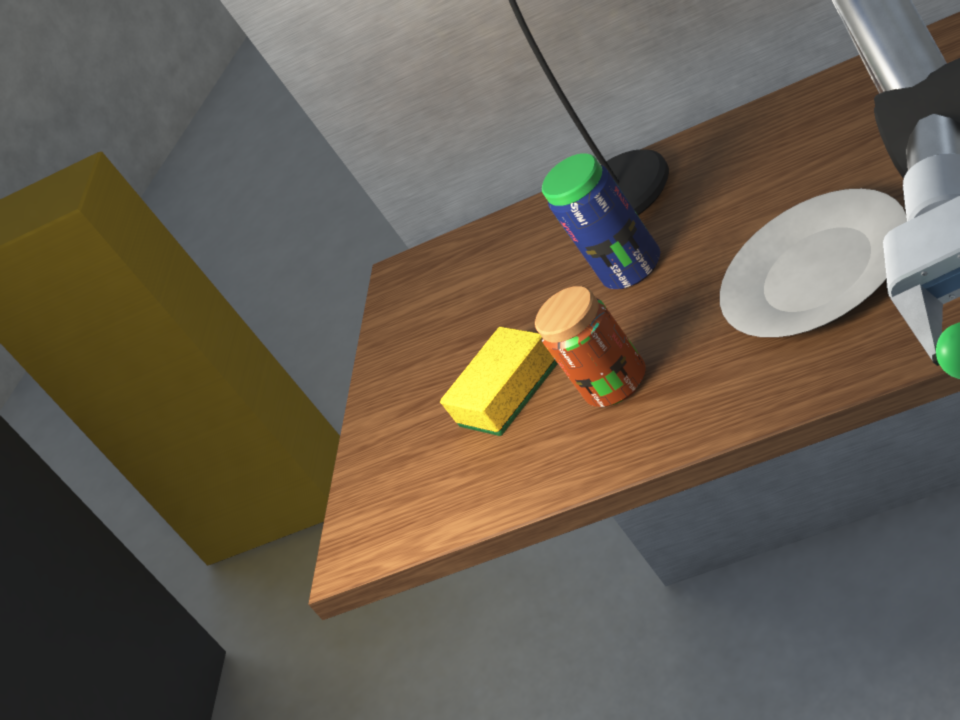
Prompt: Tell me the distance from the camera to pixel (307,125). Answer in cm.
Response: 481

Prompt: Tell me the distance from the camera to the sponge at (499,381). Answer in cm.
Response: 225

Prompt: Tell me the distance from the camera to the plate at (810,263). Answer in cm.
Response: 217

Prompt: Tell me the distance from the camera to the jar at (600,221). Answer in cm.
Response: 226

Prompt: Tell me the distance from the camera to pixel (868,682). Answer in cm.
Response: 281

